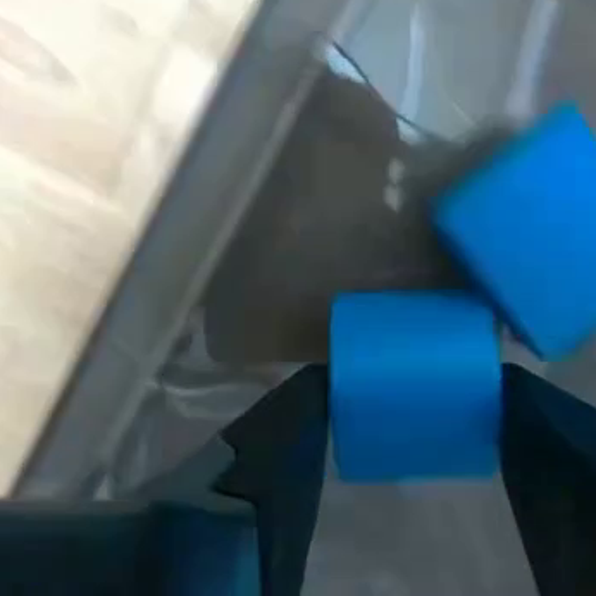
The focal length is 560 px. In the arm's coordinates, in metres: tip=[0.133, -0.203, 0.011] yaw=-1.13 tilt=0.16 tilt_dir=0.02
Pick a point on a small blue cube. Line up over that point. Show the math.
Small blue cube: pixel (410, 384)
Where the gripper would land: (413, 385)
Error right in the picture: about -0.002 m
Error up in the picture: about 0.004 m
Picture right, in the arm's axes = (cos(yaw), sin(yaw)) = (cos(-1.13), sin(-1.13)) = (0.427, -0.904)
Picture up, in the arm's axes = (-sin(yaw), cos(yaw)) = (0.904, 0.427)
Move = error right * picture right + error up * picture up = -0.002 * (0.427, -0.904) + 0.004 * (0.904, 0.427) = (0.003, 0.004) m
Goal = tip + move = (0.133, -0.203) + (0.003, 0.004) = (0.136, -0.199) m
Length of the move = sqrt(0.003^2 + 0.004^2) = 0.005 m
Already lined up (within 0.02 m)? 0.005 < 0.02, so yes
